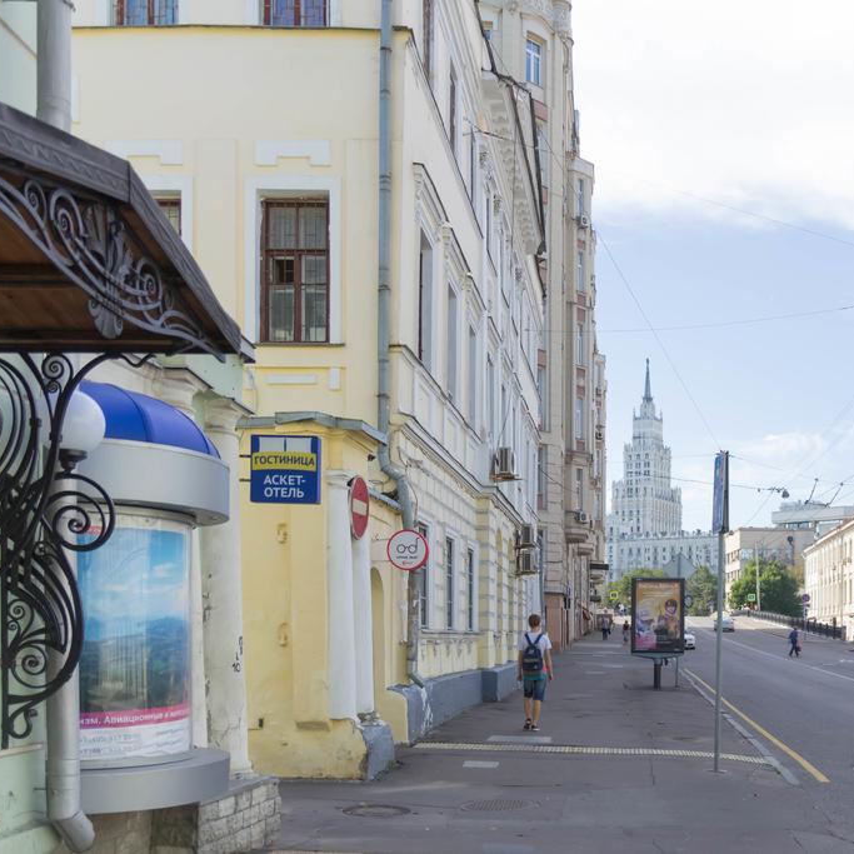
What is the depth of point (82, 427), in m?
6.645
